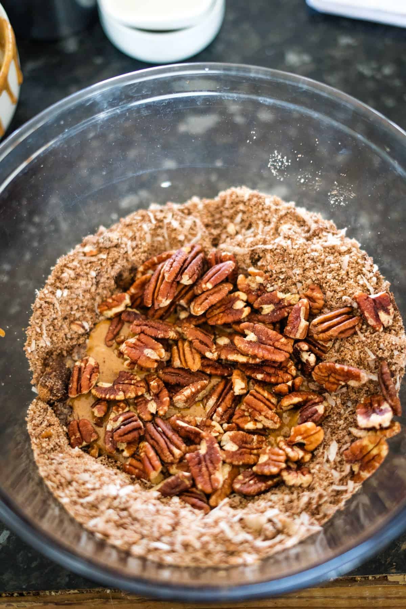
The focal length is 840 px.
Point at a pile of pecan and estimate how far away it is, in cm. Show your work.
Location: (229, 379)
Endpoints: (73, 371), (394, 388)
Size in pixels = √((394 - 73)² + (388 - 371)²) = 321 px
True size ≈ 16.4 cm
Depth = focal length × true size / size in pixels = 840 × 16.4 / 321 = 42.9 cm
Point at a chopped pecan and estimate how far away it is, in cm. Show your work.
Location: (338, 376)
Endpoints: (312, 373), (369, 377)
Size in pixels = √((369 - 312)² + (377 - 373)²) = 57 px
True size ≈ 2.9 cm
Depth = focal length × true size / size in pixels = 840 × 2.9 / 57 = 42.7 cm
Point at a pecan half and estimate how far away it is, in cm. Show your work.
Location: (206, 465)
Endpoints: (205, 435), (207, 494)
Size in pixels = √((207 - 205)² + (494 - 435)²) = 59 px
True size ≈ 2.8 cm
Depth = focal length × true size / size in pixels = 840 × 2.8 / 59 = 39.9 cm
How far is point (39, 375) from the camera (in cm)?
43.3
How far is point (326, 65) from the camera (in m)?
0.527
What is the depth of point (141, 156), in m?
0.474
